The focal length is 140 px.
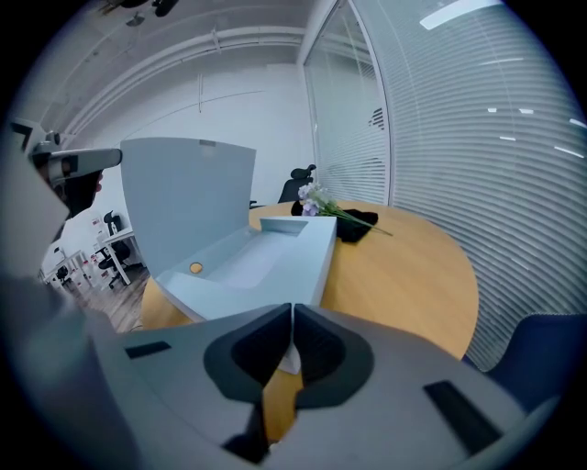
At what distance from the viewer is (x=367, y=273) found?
22.9cm

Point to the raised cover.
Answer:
[184, 207]

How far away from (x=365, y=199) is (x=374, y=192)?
0.103 metres

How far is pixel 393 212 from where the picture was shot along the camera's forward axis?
545 millimetres

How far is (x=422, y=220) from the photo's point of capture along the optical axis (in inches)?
16.81

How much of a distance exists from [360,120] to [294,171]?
0.894m

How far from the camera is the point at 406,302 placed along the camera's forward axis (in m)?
0.157

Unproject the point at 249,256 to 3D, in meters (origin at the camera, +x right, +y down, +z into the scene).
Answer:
(-0.104, 0.049, 0.300)

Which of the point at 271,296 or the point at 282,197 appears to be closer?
the point at 271,296

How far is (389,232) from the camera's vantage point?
0.363 metres

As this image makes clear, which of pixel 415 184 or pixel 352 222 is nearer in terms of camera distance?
pixel 352 222

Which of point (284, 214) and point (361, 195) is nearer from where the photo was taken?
point (284, 214)

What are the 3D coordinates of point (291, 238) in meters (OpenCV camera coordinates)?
(-0.013, 0.009, 0.361)

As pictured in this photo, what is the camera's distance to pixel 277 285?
0.458 ft

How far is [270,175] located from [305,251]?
1652mm

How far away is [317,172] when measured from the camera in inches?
62.21

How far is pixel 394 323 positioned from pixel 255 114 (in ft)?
6.894

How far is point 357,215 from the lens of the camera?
44.6 cm
